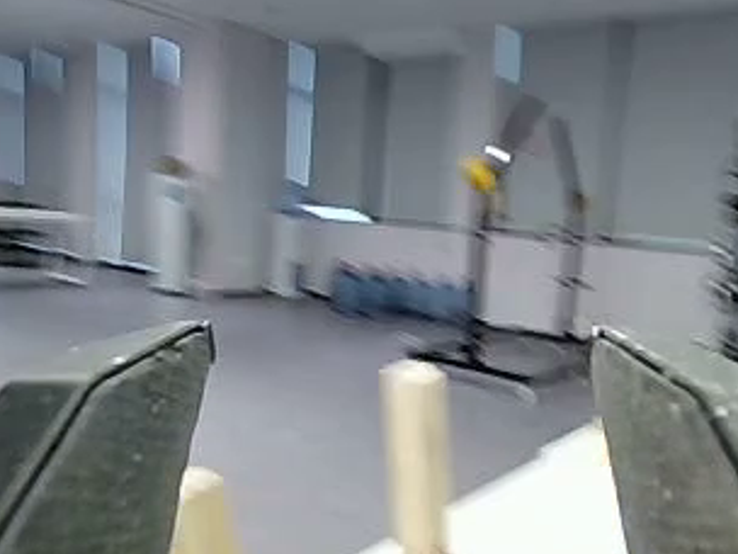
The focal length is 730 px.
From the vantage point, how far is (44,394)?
0.073m

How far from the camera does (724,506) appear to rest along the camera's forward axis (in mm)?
61

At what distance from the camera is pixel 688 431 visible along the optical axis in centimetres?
6.7

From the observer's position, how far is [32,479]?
2.46 inches

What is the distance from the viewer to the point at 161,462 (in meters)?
0.087
